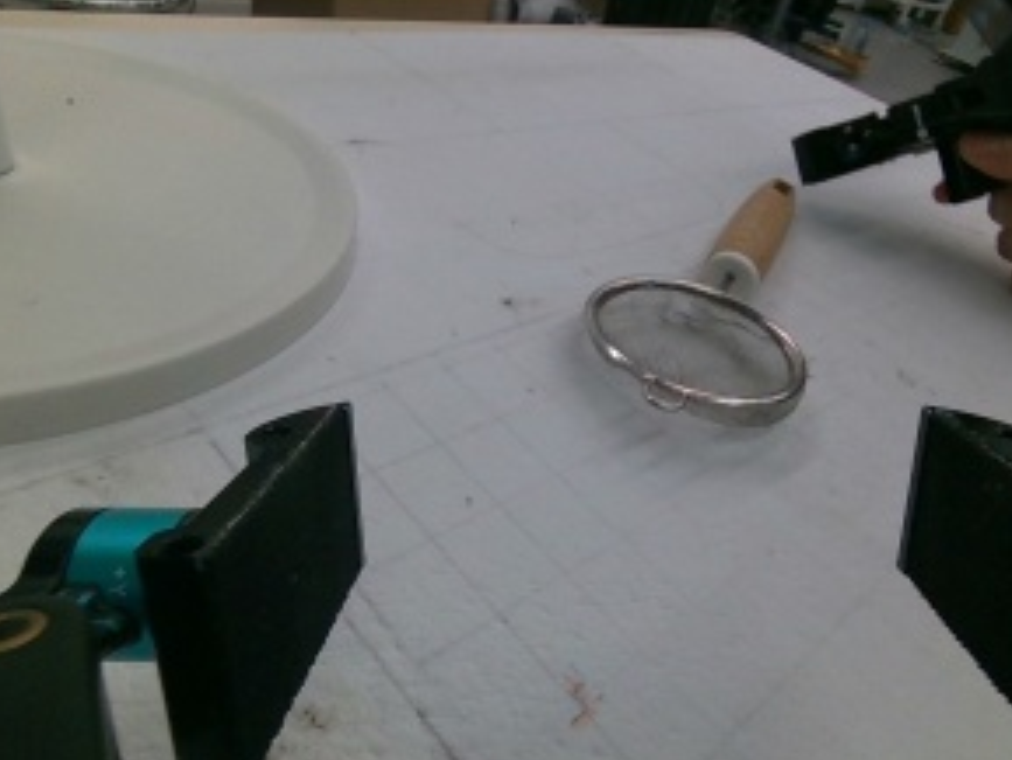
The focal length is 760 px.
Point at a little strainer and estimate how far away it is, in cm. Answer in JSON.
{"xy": [716, 362], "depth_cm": 25.4}
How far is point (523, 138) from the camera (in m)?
0.36
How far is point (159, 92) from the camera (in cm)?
27.8
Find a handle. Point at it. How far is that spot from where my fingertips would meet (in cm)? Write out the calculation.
Where the fingertips would meet: at (625, 467), depth ≈ 11.4 cm
Handle: at (754, 232), depth ≈ 29.9 cm
Forward = object depth − fingertip depth = 29.9 − 11.4 = 18.5 cm
Right of the fingertips ≈ 6.7 cm
Down from the fingertips ≈ -8.0 cm
Distance = √(forward² + right² + down²) = √(18.5² + 6.7² + (-8.0)²) = 21.2 cm
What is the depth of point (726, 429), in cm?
22.7
